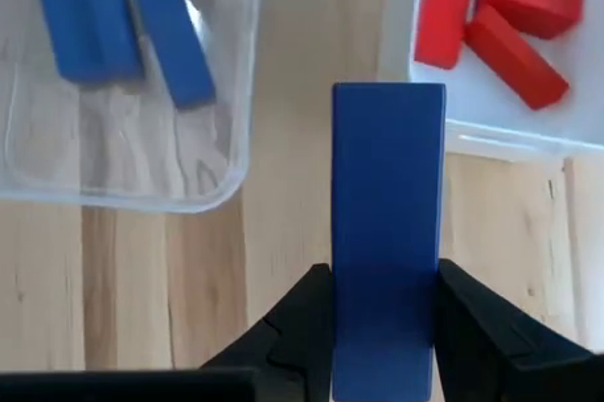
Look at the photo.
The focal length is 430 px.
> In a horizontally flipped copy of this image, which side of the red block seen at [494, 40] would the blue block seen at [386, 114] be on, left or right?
right
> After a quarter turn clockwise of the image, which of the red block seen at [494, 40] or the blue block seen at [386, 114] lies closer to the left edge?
the blue block
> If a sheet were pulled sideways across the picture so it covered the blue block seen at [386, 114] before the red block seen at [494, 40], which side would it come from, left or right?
left
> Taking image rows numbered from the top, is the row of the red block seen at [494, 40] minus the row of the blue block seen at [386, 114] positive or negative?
negative
